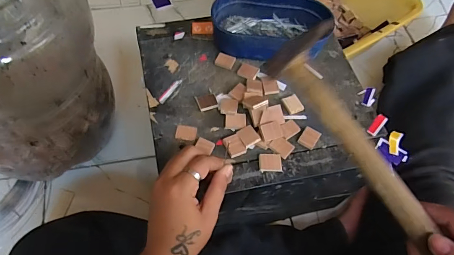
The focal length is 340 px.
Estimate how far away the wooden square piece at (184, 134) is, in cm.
39.9
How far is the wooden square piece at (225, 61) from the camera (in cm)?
45.0
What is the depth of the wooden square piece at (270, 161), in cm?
38.0
